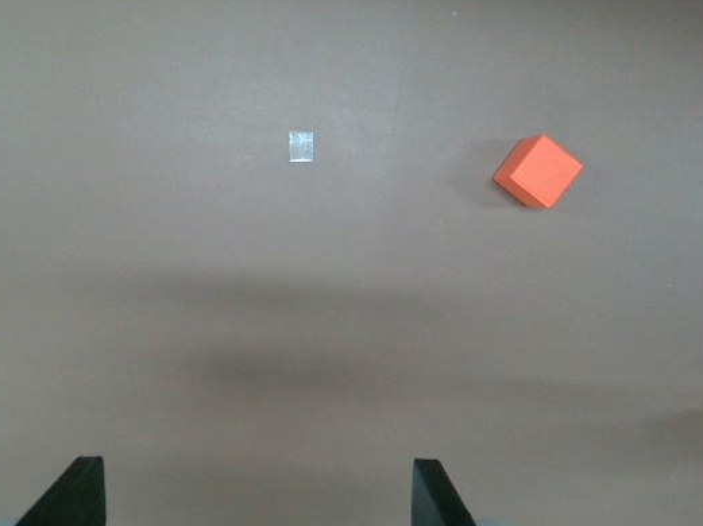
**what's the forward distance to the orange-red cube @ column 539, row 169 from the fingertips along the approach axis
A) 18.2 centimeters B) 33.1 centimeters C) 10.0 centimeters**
B) 33.1 centimeters

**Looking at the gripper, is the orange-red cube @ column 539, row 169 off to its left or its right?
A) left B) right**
B) right

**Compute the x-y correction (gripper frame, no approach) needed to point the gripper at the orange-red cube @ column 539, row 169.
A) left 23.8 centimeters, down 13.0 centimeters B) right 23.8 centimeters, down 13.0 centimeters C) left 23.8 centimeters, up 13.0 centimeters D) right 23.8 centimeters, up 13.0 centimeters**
D) right 23.8 centimeters, up 13.0 centimeters

